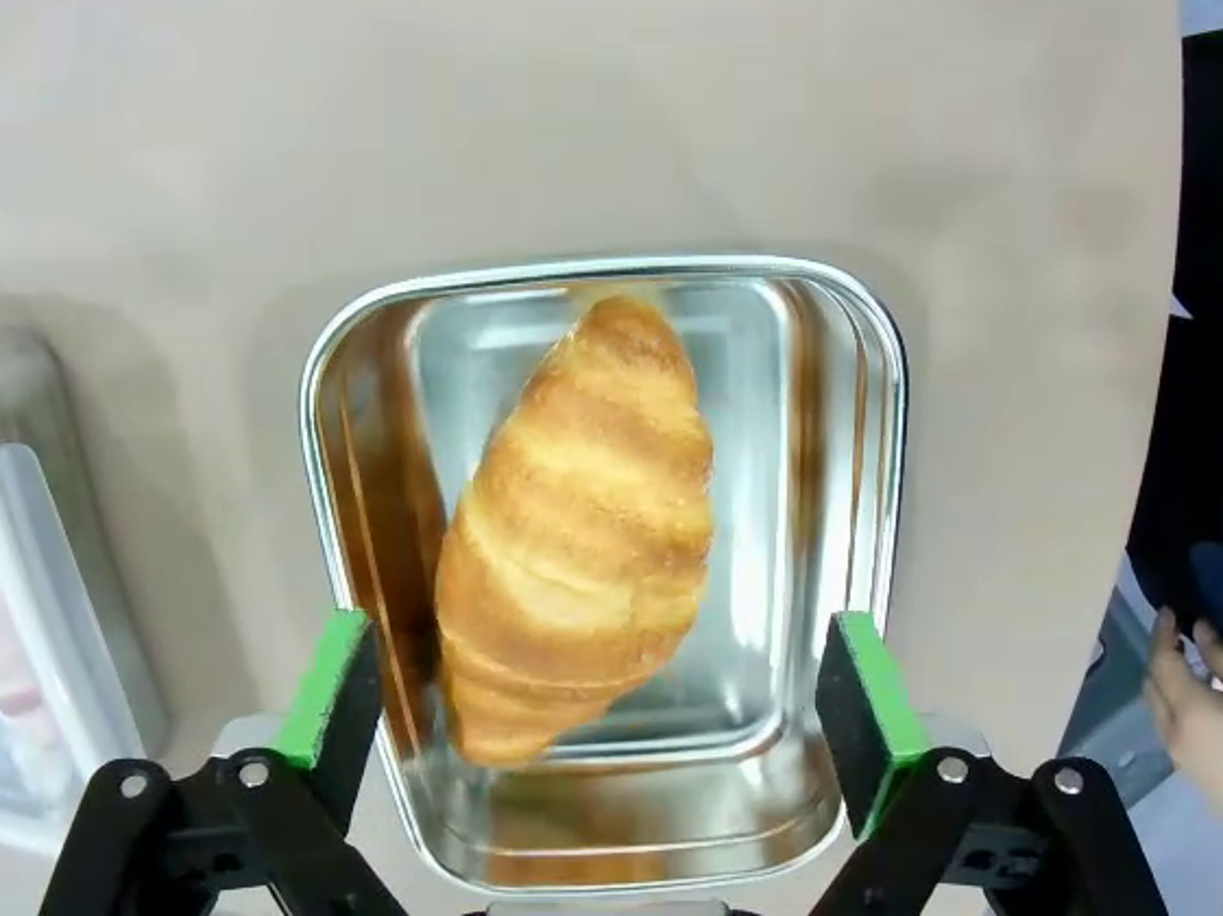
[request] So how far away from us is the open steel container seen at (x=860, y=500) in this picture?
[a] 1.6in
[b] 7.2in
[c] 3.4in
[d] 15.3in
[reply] b
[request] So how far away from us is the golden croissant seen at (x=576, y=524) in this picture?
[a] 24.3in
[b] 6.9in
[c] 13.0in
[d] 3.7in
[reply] b
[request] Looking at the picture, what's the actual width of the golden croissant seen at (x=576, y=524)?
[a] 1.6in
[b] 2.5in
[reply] b
